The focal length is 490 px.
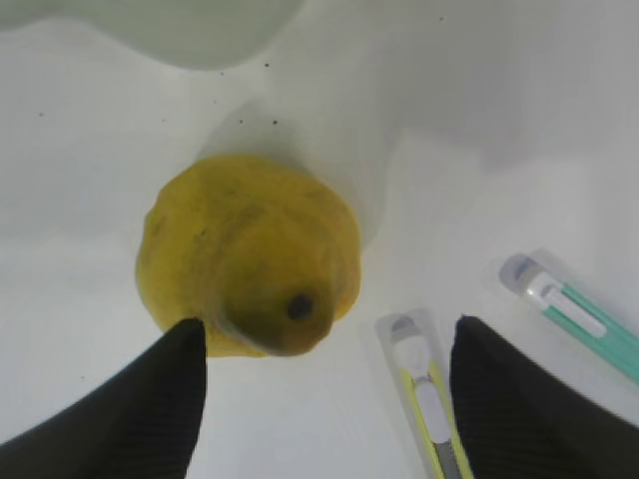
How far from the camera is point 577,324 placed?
0.652 feet

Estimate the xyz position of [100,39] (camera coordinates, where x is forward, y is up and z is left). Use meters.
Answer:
(0.185, 0.069, 0.082)

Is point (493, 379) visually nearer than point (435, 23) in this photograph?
Yes

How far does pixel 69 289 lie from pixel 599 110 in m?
0.223

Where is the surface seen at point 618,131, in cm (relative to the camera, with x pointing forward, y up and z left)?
(19.7, 3.7, -11.8)

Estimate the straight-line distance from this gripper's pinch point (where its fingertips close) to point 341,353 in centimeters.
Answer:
9.1

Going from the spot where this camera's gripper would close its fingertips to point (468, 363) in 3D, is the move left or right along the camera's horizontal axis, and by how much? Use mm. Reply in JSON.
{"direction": "right", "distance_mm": 30}

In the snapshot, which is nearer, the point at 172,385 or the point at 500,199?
the point at 172,385

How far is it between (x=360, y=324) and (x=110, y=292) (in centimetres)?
10.3

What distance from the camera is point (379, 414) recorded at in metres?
0.213

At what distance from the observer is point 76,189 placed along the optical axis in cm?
19.4

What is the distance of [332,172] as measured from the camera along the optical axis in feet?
0.642

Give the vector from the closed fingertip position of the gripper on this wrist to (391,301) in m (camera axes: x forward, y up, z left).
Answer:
(0.084, -0.001, -0.028)

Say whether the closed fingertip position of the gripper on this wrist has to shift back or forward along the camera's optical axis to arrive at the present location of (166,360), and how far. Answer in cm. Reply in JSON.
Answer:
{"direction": "back", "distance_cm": 2.5}

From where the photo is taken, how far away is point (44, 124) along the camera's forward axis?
19.0 cm

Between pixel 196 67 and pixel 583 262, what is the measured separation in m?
0.174

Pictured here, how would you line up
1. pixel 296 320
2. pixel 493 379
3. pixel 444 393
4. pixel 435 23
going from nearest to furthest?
pixel 493 379
pixel 296 320
pixel 435 23
pixel 444 393

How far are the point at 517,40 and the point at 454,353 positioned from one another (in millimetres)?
133

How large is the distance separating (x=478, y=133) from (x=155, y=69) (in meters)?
0.128

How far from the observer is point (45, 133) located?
190 millimetres

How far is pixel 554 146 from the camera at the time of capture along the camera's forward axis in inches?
7.74

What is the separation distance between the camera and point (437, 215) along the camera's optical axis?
0.200 m

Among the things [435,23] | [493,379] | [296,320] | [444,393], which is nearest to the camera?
[493,379]

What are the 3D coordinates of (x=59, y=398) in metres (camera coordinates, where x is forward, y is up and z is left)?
(0.207, -0.073, 0.109)

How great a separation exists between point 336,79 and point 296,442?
0.503 ft

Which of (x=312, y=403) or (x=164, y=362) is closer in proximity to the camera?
(x=164, y=362)

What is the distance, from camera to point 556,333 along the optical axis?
0.209 meters
